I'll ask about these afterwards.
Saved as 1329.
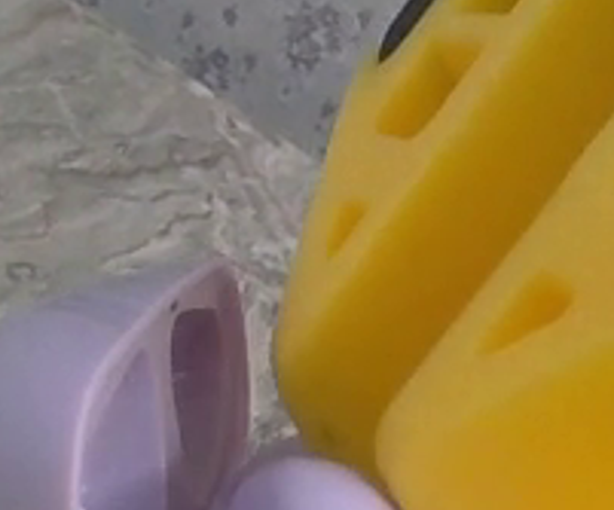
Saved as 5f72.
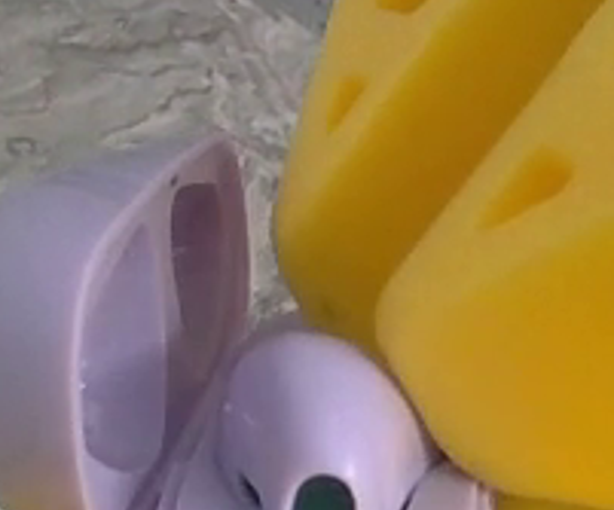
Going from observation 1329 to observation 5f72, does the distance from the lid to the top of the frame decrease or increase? Decrease
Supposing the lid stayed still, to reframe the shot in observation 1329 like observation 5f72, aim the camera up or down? Down
